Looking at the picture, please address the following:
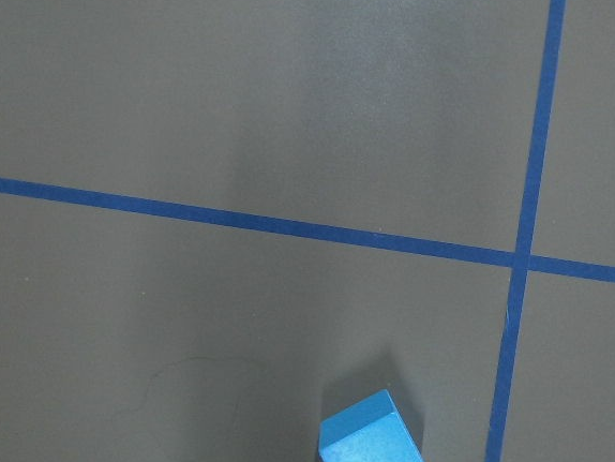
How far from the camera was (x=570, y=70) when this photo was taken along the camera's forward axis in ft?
1.066

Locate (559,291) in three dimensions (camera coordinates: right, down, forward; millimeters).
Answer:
(165, 39, 318)

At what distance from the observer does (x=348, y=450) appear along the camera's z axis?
27.2 centimetres

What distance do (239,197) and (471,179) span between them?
154 mm

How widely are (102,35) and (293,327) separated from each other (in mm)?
233

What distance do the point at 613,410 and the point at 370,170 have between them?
0.728 ft

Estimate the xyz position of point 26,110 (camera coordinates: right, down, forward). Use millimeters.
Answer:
(-189, -80, 336)

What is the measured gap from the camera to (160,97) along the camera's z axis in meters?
0.334

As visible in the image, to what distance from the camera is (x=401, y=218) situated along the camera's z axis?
32.4cm

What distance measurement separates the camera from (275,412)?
0.321 metres

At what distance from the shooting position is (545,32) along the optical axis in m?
0.327

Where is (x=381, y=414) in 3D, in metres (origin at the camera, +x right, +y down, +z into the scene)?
(0.042, 0.104, 0.279)

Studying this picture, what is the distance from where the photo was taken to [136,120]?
33.4 cm

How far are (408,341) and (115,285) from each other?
0.645ft

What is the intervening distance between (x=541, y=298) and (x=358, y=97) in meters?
0.179

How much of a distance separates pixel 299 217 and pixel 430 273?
3.69 inches

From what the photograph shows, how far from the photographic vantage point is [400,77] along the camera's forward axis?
0.329 metres

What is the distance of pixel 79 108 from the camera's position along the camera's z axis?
1.100 feet
